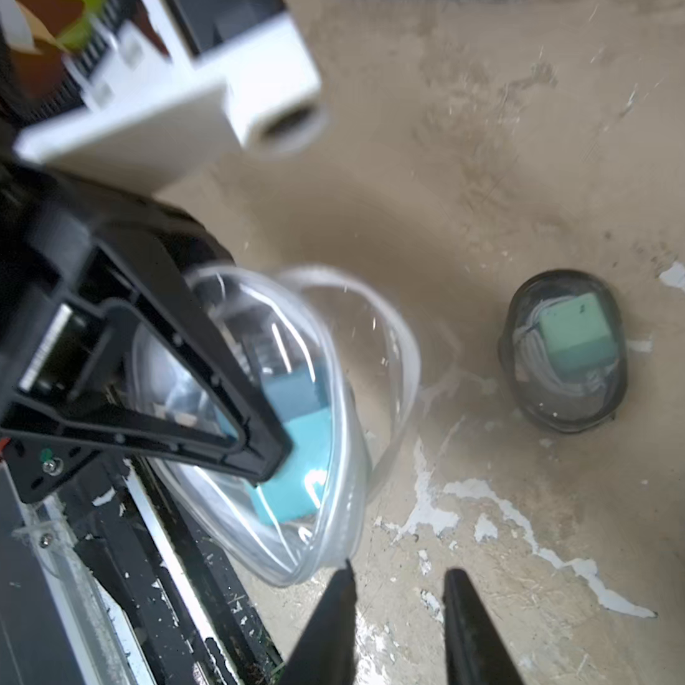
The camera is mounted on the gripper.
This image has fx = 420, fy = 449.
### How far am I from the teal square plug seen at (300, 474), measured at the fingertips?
About 5.7 centimeters.

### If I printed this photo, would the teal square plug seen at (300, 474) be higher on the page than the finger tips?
Yes.

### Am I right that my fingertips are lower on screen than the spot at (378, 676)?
No.

